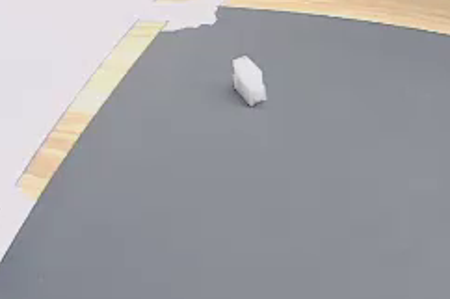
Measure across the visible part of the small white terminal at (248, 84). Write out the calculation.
Actual span ≈ 3.5 cm
Edge pixels: (242, 56), (253, 107)
Span in the image = √((253 - 242)² + (107 - 56)²) = 52 px
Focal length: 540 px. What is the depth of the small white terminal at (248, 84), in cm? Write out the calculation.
Depth = focal length × actual span / span in the image = 540 × 3.5 / 52 = 36.3 cm
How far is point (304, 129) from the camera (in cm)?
33.4
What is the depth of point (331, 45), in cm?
39.8
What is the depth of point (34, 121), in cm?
33.0
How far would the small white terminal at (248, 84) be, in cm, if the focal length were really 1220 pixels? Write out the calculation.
Depth = focal length × actual span / span in the image = 1220 × 3.5 / 52 = 82.1 cm
